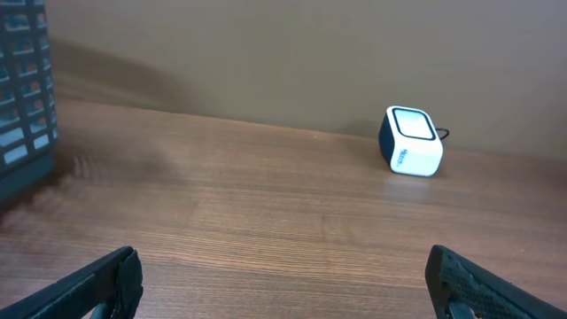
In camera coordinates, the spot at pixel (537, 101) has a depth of 61.9 centimetres.
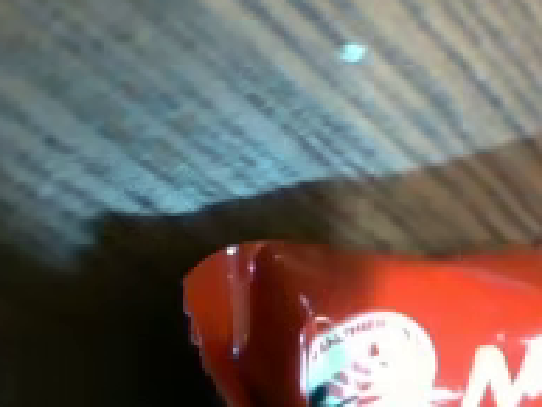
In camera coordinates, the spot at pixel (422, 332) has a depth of 10.3 centimetres.
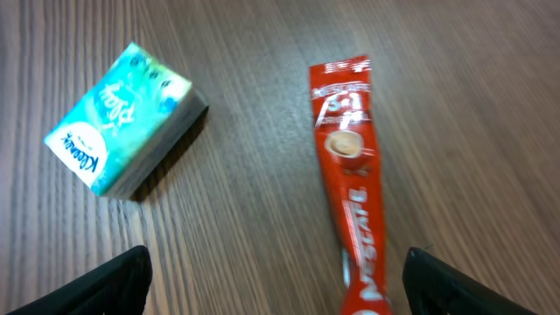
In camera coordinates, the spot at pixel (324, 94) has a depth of 15.8 centimetres.
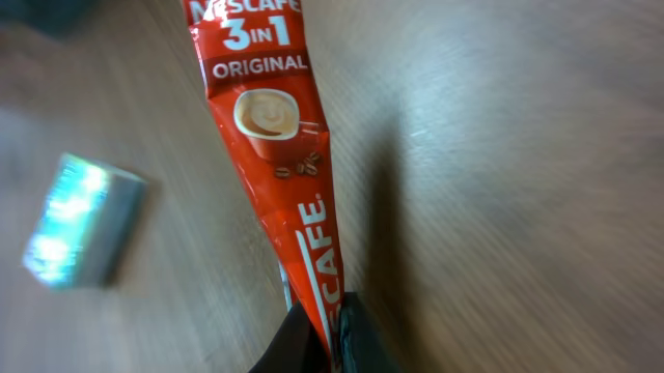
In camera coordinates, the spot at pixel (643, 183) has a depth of 8.9 centimetres.
